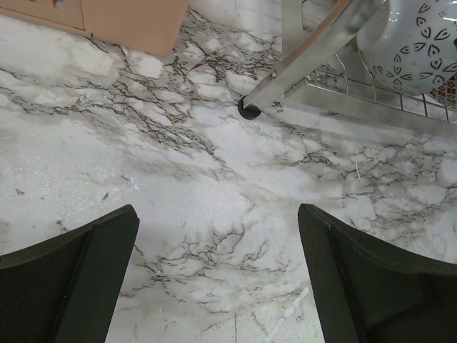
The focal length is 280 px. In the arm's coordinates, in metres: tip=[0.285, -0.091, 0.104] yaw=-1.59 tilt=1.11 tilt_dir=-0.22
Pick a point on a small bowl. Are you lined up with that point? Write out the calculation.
Small bowl: at (407, 44)
Spot straight below the gripper: (180, 218)
Gap right in the picture ≈ 0.160 m
Gap up in the picture ≈ 0.137 m
Picture right, in the arm's axes = (cos(yaw), sin(yaw)) = (cos(-1.59), sin(-1.59)) = (-0.019, -1.000)
Picture up, in the arm's axes = (-sin(yaw), cos(yaw)) = (1.000, -0.019)
Move = gap right × picture right + gap up × picture up = 0.160 × (-0.019, -1.000) + 0.137 × (1.000, -0.019) = (0.134, -0.163) m
Target = tip + move = (0.285, -0.091) + (0.134, -0.163) = (0.419, -0.254) m
Distance to move = √(0.134² + (-0.163)²) = 0.211 m
Lined up (within 0.02 m)? 0.211 ≥ 0.02, so no
